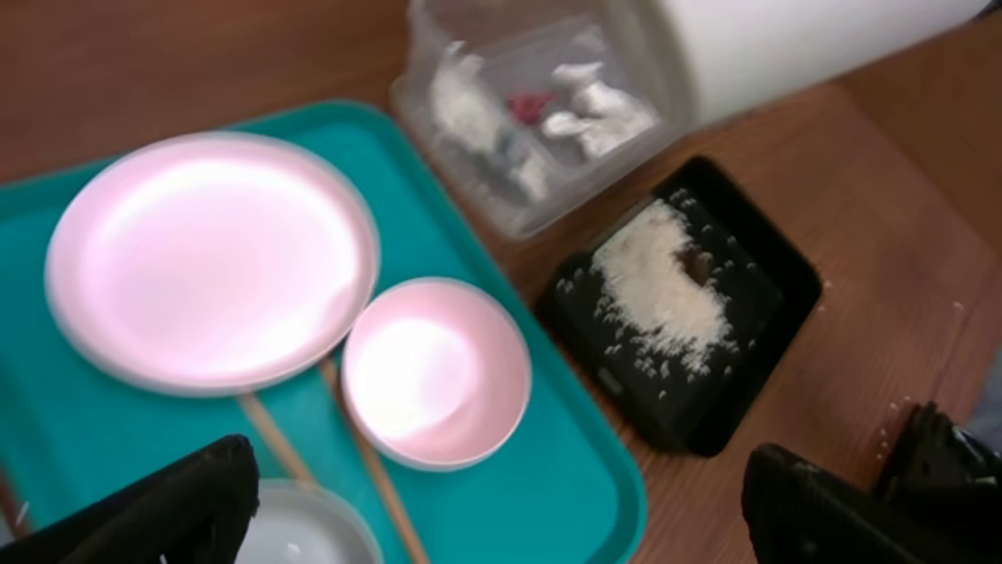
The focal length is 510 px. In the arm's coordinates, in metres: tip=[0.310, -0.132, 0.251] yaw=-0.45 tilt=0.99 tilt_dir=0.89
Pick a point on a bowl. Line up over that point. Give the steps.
Bowl: at (306, 531)
Where the gripper would land: (366, 520)
Error right in the image: about -0.028 m
Error up in the image: about -0.006 m
Image right, in the arm's axes = (cos(yaw), sin(yaw)) = (cos(-0.45), sin(-0.45)) = (0.900, -0.435)
Image up, in the arm's axes = (-sin(yaw), cos(yaw)) = (0.435, 0.900)
Move = error right * image right + error up * image up = -0.028 * (0.900, -0.435) + (-0.006) * (0.435, 0.900) = (-0.028, 0.007) m
New position = tip + move = (0.310, -0.132) + (-0.028, 0.007) = (0.282, -0.125) m
Distance to move = sqrt((-0.028)^2 + 0.007^2) = 0.029 m
Already lined up (within 0.02 m)? 0.029 >= 0.02, so no
